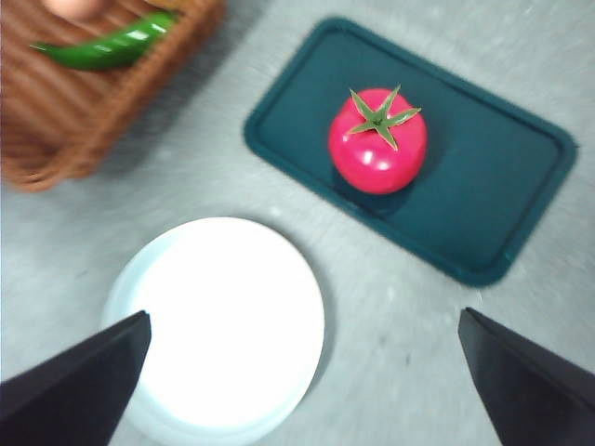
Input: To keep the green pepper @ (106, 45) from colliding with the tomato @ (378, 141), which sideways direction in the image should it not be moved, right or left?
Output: right
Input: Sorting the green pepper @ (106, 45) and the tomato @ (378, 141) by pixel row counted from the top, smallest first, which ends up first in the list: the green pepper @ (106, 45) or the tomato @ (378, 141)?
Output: the green pepper
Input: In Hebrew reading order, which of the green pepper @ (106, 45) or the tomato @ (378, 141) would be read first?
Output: the tomato
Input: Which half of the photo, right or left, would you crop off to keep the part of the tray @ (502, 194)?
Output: left
